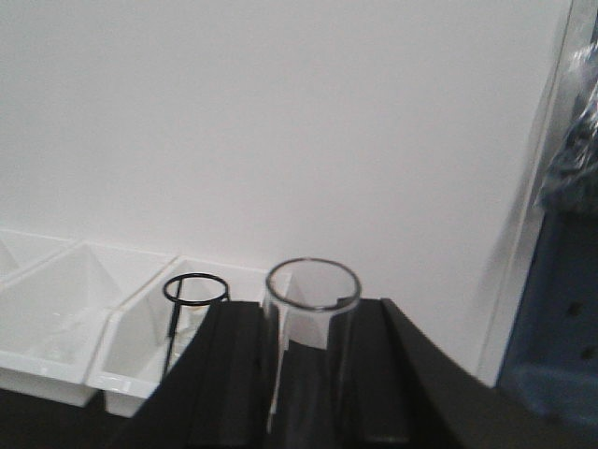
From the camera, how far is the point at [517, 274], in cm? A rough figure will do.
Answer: 61 centimeters.
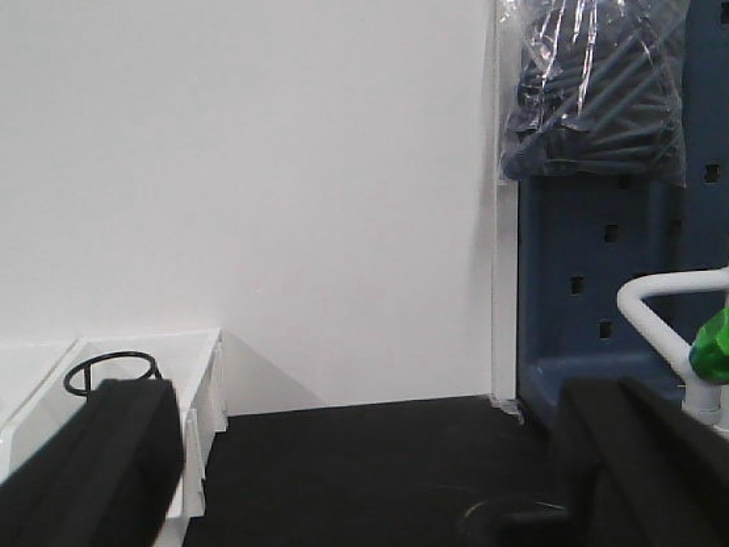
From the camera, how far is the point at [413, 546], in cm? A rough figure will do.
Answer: 56 centimeters.
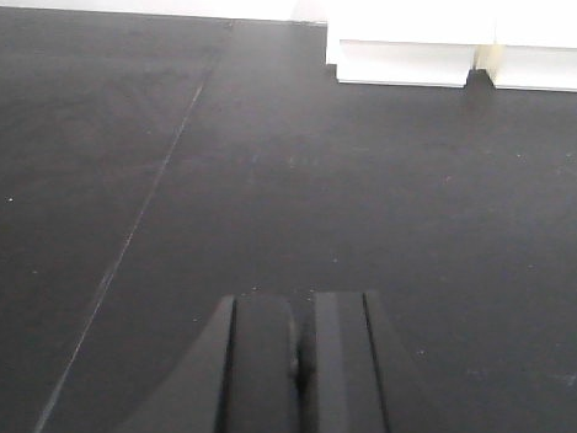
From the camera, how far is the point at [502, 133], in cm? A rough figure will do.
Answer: 53 centimeters.
